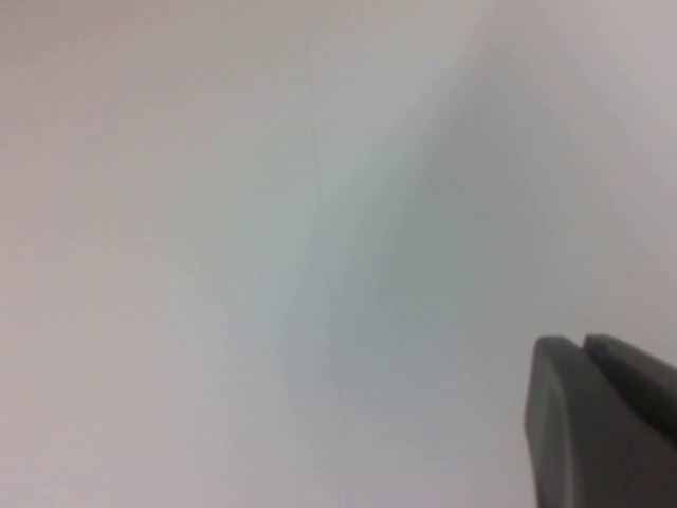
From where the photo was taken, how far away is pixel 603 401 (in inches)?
3.53

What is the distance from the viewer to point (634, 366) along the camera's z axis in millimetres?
103

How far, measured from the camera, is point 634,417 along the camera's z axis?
0.087m

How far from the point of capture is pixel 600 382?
0.096m

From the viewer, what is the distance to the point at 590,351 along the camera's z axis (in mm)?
106

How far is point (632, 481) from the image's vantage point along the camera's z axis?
0.229 ft

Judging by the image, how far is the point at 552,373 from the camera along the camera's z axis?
0.352ft

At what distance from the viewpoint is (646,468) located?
0.239ft

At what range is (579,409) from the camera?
0.088 m
